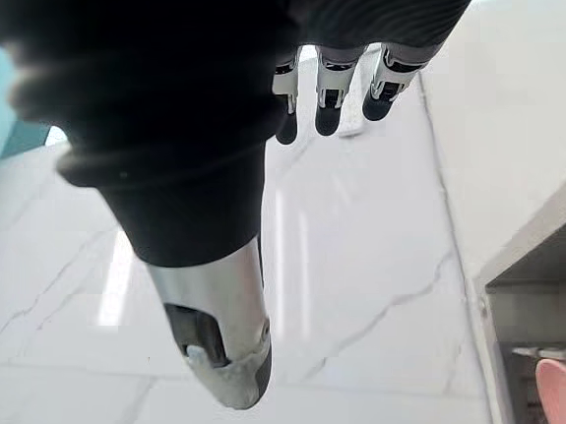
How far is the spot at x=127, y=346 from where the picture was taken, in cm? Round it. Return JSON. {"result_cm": 73}
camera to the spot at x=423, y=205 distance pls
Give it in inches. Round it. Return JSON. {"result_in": 26}
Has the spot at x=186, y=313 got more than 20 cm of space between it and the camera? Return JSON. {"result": false}
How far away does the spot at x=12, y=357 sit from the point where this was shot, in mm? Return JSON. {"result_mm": 881}
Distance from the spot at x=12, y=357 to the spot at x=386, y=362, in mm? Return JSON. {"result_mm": 1126}
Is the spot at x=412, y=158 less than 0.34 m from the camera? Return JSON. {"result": false}
